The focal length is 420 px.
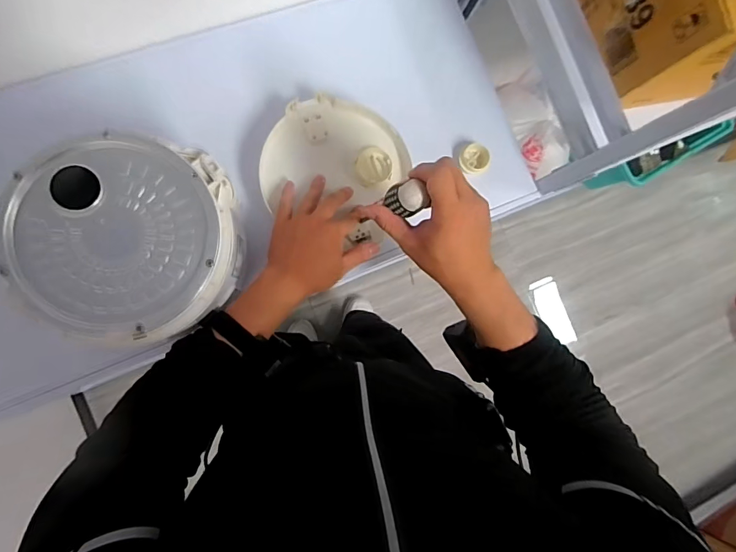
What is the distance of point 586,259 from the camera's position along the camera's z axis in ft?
6.275

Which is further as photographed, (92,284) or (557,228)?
(557,228)

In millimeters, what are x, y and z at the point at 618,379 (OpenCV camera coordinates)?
(1142, 473, 1947)

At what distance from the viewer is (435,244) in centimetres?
39.4

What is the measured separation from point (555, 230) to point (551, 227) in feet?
0.082

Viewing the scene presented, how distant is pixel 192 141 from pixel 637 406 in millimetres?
2192

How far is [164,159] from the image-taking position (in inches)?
15.33

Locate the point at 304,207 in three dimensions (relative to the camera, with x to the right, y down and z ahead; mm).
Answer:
(-81, -89, 535)

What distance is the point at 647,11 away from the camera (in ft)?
1.954

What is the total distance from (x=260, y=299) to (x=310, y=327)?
115.8 cm

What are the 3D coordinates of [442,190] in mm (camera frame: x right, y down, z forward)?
(65, -76, 374)

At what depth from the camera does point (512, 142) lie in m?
0.694

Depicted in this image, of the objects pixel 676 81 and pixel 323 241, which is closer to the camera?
pixel 323 241

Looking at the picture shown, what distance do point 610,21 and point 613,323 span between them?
1.594 m

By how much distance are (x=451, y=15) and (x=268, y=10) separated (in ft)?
0.950

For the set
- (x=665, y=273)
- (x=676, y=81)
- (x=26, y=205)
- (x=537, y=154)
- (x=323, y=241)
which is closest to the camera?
(x=26, y=205)

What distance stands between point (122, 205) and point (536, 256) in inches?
78.16

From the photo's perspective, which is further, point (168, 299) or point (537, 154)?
point (537, 154)

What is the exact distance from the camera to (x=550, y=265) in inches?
80.50

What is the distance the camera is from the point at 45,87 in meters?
0.600

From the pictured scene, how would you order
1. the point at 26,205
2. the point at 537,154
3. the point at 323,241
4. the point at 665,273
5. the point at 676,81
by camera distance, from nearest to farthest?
the point at 26,205
the point at 323,241
the point at 676,81
the point at 537,154
the point at 665,273

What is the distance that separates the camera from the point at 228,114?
0.611 m

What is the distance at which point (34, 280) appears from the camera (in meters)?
0.367
